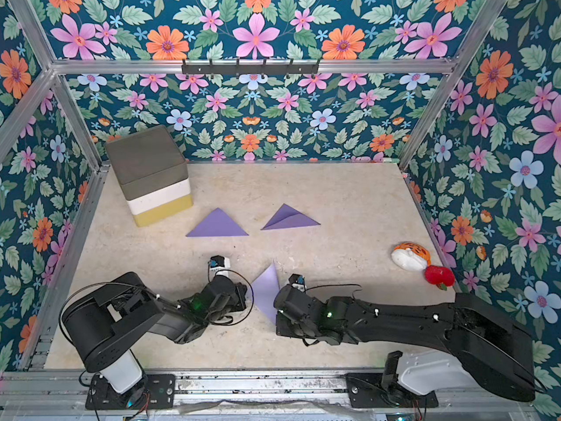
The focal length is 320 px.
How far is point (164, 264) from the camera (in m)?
0.967
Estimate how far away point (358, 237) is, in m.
1.030
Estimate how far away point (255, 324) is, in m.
0.857
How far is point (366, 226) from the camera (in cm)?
105.9
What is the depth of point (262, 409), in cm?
73.2
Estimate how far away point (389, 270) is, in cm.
94.9
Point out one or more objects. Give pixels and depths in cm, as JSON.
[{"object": "orange white plush toy", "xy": [409, 256], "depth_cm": 90.8}]
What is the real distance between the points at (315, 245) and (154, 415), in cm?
62.5
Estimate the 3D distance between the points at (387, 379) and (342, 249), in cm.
39.8
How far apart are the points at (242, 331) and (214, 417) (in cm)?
19.7
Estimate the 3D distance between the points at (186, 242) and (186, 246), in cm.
1.4
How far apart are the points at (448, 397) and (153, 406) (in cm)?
68.0
